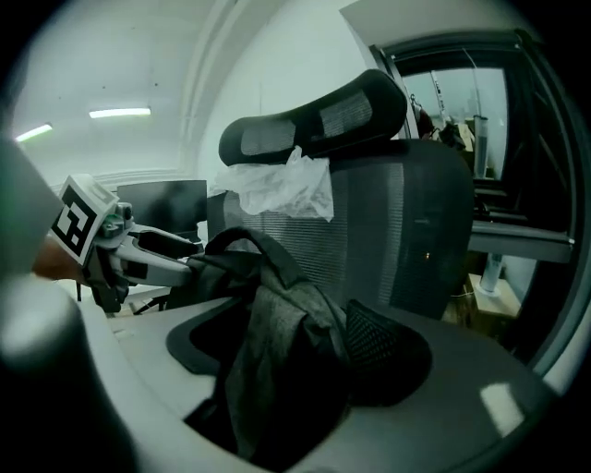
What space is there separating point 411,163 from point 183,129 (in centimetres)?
411.1

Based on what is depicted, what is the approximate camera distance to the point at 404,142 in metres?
0.136

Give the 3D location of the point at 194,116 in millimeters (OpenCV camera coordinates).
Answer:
(-1987, -2344, 1986)

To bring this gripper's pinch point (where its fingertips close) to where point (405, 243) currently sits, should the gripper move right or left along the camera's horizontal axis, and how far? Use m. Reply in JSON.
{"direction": "right", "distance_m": 0.149}

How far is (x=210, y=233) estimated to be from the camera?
0.329 m

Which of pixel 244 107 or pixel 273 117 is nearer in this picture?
pixel 273 117

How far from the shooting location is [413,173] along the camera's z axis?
5.19 inches

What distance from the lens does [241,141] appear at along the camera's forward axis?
0.832ft

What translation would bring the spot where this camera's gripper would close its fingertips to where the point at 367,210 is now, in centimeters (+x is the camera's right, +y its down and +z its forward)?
(10.7, -8.3, 6.5)

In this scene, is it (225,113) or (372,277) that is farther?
(225,113)

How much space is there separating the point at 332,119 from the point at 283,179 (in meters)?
0.131

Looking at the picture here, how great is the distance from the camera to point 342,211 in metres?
0.188

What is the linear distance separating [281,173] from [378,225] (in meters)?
0.152

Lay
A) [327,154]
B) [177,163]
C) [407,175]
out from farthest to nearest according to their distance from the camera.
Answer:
1. [177,163]
2. [327,154]
3. [407,175]

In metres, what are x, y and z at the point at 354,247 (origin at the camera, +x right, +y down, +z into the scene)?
(0.085, 0.020, 0.184)

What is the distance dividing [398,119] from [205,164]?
2586 millimetres

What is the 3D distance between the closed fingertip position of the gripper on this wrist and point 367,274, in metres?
0.130

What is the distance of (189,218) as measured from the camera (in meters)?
0.865

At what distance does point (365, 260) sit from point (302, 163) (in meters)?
0.162

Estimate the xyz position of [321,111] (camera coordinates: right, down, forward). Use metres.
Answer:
(0.050, -0.208, 0.193)

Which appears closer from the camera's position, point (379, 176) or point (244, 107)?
point (379, 176)

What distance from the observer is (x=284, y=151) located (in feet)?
0.762

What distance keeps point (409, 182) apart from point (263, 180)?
0.668ft

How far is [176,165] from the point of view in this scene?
2713 mm

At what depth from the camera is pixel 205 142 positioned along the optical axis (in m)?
1.880

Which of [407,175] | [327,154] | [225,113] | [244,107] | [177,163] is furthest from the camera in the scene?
[177,163]
